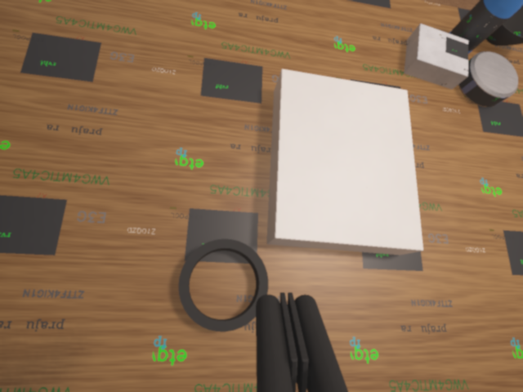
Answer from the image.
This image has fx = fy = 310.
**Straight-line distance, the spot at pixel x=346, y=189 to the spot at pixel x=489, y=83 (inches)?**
13

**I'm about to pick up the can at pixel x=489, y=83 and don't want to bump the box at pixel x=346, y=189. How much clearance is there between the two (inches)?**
6

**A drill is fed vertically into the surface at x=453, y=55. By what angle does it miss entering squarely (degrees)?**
0

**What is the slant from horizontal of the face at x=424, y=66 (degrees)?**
89

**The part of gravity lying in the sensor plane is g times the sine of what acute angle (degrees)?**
20

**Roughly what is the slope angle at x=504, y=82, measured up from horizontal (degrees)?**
0

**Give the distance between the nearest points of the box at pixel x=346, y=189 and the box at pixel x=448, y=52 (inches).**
3

